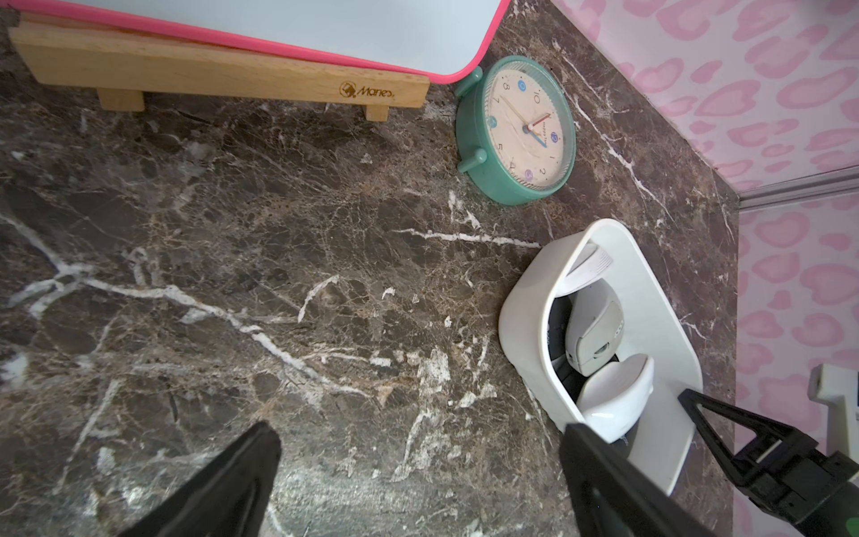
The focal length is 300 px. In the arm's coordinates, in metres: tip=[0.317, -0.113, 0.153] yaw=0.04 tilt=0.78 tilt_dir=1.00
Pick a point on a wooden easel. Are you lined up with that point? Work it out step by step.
Wooden easel: at (73, 53)
Spot straight below the gripper: (325, 370)
Offset right in the picture ≈ -0.121 m
Offset up in the picture ≈ 0.138 m
Picture right, in the arm's axes = (cos(yaw), sin(yaw)) = (cos(0.04), sin(0.04)) = (0.999, 0.040)
Picture up, in the arm's axes = (-sin(yaw), cos(yaw)) = (-0.040, 0.999)
Move = offset right × picture right + offset up × picture up = -0.121 × (0.999, 0.040) + 0.138 × (-0.040, 0.999) = (-0.126, 0.133) m
Target = tip + move = (0.317, -0.113) + (-0.126, 0.133) = (0.191, 0.020) m
Distance to move = √((-0.126)² + 0.133²) = 0.183 m
Lined up (within 0.02 m)? 0.183 ≥ 0.02, so no
